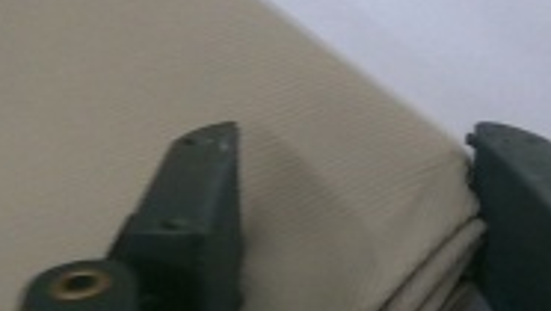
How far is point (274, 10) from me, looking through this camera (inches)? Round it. Around 5 in.
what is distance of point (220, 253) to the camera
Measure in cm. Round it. About 8 cm from the camera.
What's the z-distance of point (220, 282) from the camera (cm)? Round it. The depth is 8 cm.
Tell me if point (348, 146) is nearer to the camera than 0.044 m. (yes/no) No
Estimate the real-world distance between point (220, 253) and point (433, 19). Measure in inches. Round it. My estimate is 3 in.
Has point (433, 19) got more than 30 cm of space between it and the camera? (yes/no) No
